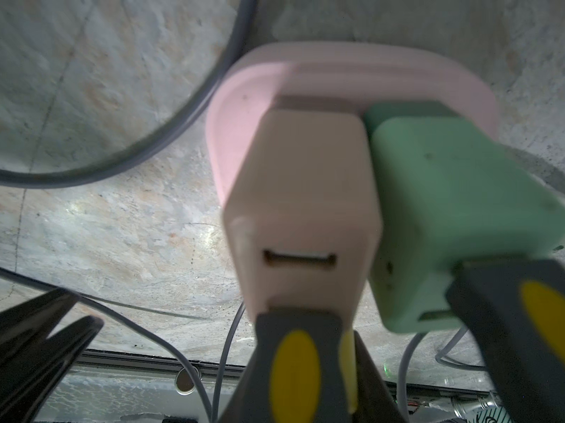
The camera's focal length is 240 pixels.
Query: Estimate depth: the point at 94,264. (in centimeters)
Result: 18.3 cm
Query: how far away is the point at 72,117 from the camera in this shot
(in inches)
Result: 4.4 in
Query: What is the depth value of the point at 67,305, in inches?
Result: 4.3 in
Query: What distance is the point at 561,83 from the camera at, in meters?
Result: 0.083 m
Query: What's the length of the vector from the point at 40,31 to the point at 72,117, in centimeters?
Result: 2.9 cm
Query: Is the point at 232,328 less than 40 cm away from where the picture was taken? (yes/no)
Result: yes
